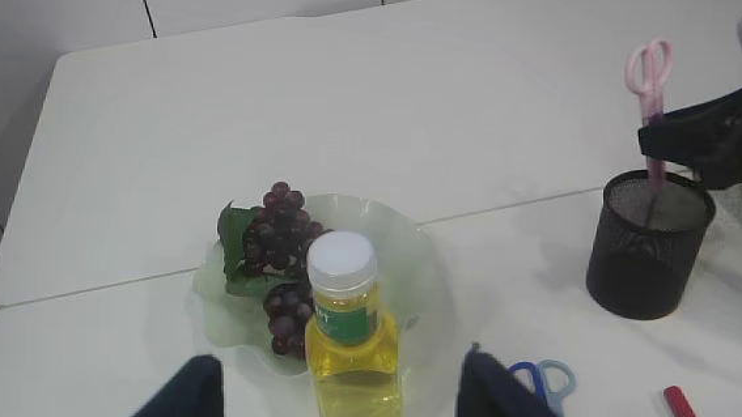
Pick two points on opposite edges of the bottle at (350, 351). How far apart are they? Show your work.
Physical size ≈ 5.8 cm
Endpoints: (306, 354), (397, 349)
Apparent size = √((397 - 306)² + (354 - 349)²) = 91 px
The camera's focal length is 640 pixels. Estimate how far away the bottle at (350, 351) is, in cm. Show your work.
Depth = focal length × physical size / apparent size = 640 × 5.8 / 91 = 40.8 cm
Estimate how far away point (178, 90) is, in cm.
94.9
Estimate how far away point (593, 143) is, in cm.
75.6
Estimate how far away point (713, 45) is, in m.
0.90
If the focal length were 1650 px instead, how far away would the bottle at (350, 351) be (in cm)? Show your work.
Depth = focal length × physical size / apparent size = 1650 × 5.8 / 91 = 105.2 cm
